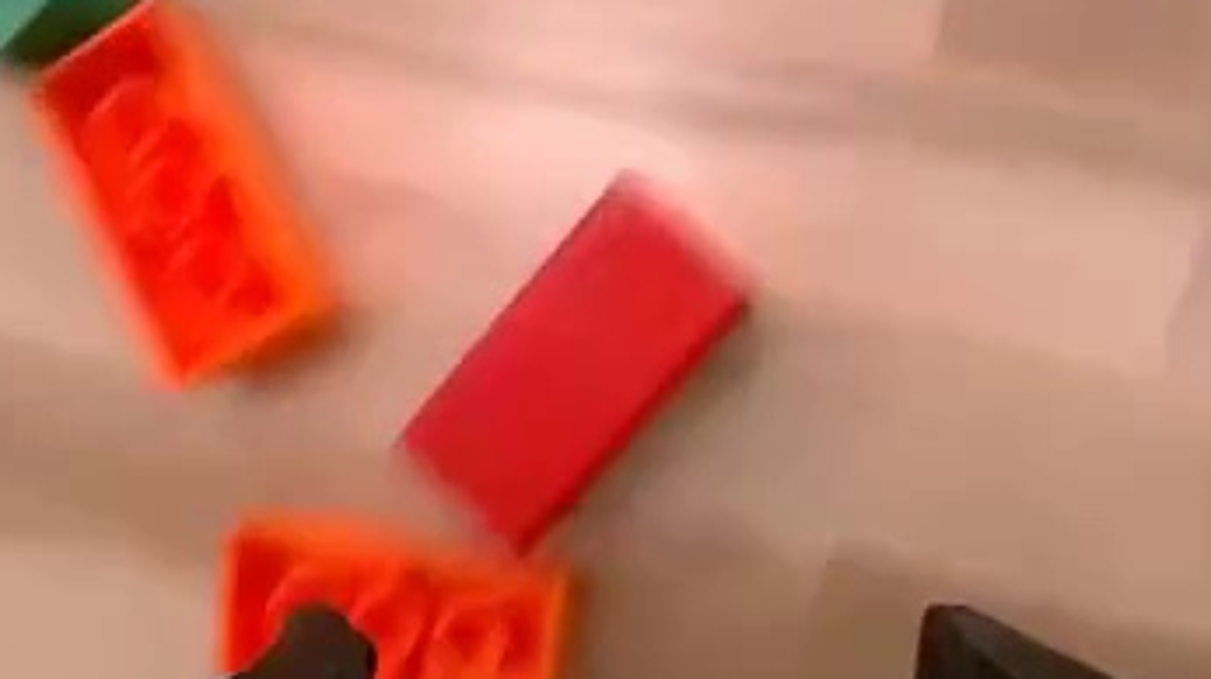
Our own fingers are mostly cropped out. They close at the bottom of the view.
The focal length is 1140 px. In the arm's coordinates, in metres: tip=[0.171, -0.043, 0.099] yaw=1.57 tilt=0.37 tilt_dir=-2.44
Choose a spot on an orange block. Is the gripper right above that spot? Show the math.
Orange block: pixel (404, 628)
Spot straight below the gripper: (732, 529)
Error right in the image ≈ -0.058 m
Error up in the image ≈ -0.017 m
Image right, in the arm's axes = (cos(yaw), sin(yaw)) = (cos(1.57), sin(1.57)) = (0.001, 1.000)
Image up, in the arm's axes = (-sin(yaw), cos(yaw)) = (-1.000, 0.001)
Move = error right · image right + error up · image up = -0.058 · (0.001, 1.000) + (-0.017) · (-1.000, 0.001) = (0.017, -0.058) m
Target = tip + move = (0.171, -0.043) + (0.017, -0.058) = (0.188, -0.101) m
Distance to move = √(0.017² + (-0.058)²) = 0.060 m
Lined up (within 0.02 m)? 0.060 ≥ 0.02, so no
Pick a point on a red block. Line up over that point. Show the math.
Red block: pixel (579, 355)
Spot straight below the gripper: (732, 529)
Error right in the image ≈ -0.023 m
Error up in the image ≈ 0.032 m
Image right, in the arm's axes = (cos(yaw), sin(yaw)) = (cos(1.57), sin(1.57)) = (0.001, 1.000)
Image up, in the arm's axes = (-sin(yaw), cos(yaw)) = (-1.000, 0.001)
Move = error right · image right + error up · image up = -0.023 · (0.001, 1.000) + 0.032 · (-1.000, 0.001) = (-0.032, -0.023) m
Target = tip + move = (0.171, -0.043) + (-0.032, -0.023) = (0.139, -0.066) m
Distance to move = √((-0.032)² + (-0.023)²) = 0.039 m
Lined up to begin with (within 0.02 m)? 0.039 ≥ 0.02, so no
